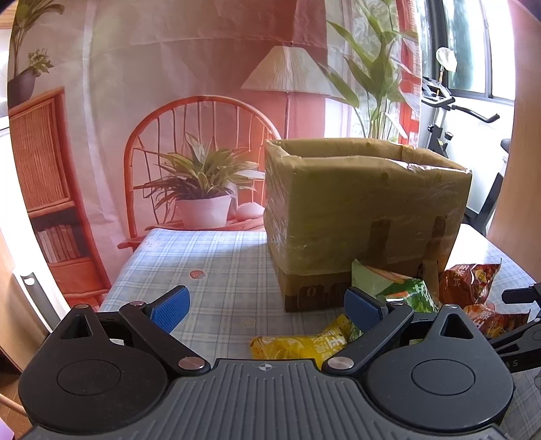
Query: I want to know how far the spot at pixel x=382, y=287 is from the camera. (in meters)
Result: ~0.248 meters
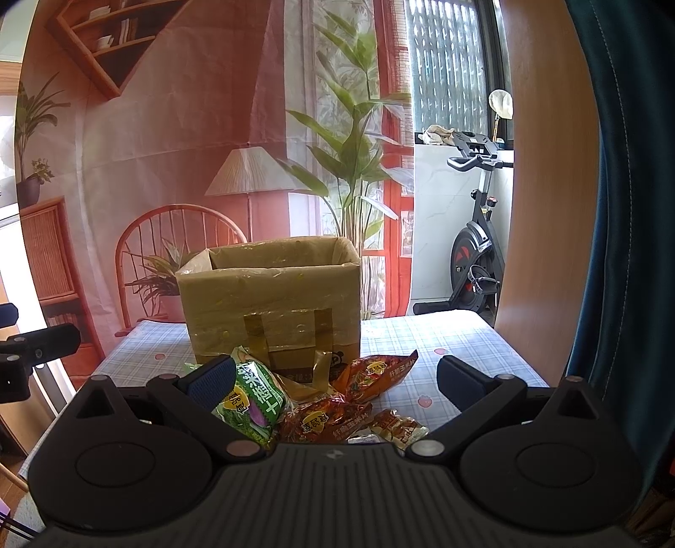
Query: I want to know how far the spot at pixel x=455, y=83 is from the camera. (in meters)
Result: ~1.761 meters
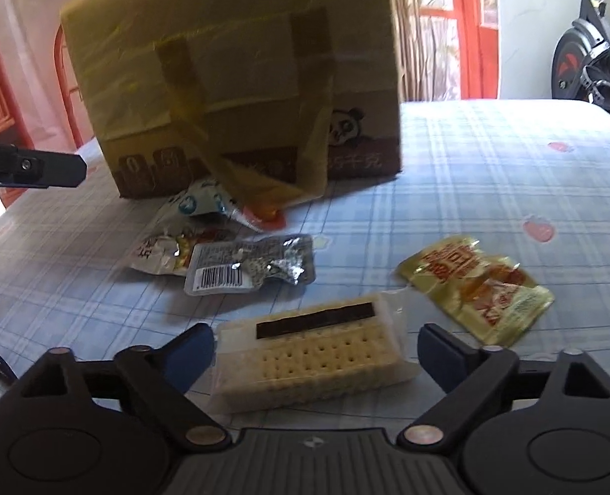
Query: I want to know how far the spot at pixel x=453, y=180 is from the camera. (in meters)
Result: ~0.301 meters
